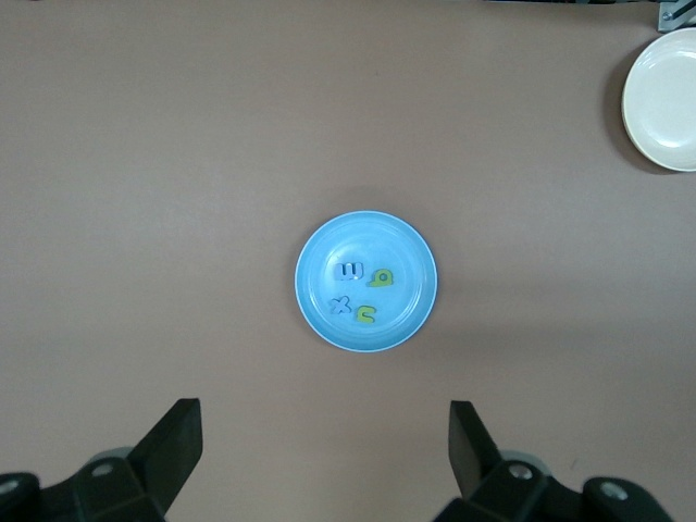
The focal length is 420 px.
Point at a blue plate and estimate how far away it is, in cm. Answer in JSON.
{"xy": [365, 274], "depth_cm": 61.1}
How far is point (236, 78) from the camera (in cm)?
59.9
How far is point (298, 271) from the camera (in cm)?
59.0
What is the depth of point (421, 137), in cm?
61.1
